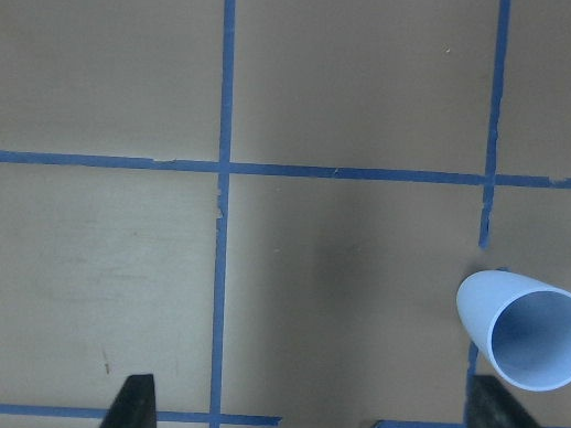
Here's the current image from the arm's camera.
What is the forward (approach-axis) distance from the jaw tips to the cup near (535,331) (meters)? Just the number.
0.270
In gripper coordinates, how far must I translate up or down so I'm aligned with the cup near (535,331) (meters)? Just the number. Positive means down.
0.082
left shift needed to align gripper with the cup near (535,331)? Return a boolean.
False
